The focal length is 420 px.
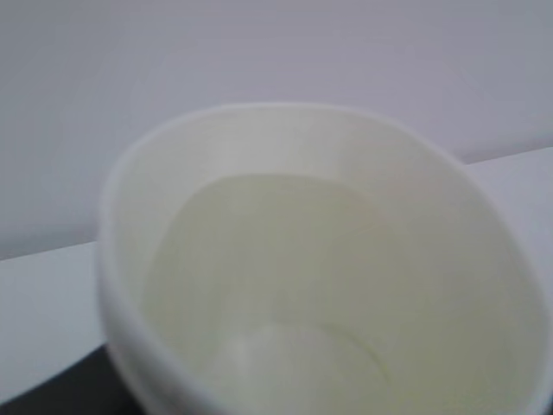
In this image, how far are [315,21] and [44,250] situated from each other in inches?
11.34

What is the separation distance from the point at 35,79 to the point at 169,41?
0.090 meters

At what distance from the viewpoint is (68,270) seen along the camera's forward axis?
31.3 cm

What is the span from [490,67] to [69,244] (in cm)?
42.5

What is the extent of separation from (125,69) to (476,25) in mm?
305

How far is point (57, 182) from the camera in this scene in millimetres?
329

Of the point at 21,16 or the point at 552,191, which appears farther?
the point at 552,191

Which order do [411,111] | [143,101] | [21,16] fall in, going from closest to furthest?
[21,16]
[143,101]
[411,111]

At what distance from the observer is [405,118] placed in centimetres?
42.2

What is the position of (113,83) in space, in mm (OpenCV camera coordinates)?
(-114, -77, 300)

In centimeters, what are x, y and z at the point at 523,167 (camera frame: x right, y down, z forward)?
(27.1, -2.9, 47.2)

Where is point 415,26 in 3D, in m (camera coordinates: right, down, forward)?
(0.117, -0.141, 0.363)

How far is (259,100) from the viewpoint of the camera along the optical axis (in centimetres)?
35.1

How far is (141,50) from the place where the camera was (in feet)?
0.964

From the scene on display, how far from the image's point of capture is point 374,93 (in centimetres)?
39.0

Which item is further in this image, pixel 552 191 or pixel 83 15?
pixel 552 191

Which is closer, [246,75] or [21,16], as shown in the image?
[21,16]

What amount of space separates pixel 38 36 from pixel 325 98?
0.219 meters

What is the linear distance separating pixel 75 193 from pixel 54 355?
132 mm

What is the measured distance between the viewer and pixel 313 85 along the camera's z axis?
0.360 m

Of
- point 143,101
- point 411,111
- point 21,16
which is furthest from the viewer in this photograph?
point 411,111

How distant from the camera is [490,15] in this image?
1.264 ft

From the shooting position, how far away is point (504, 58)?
0.422 metres
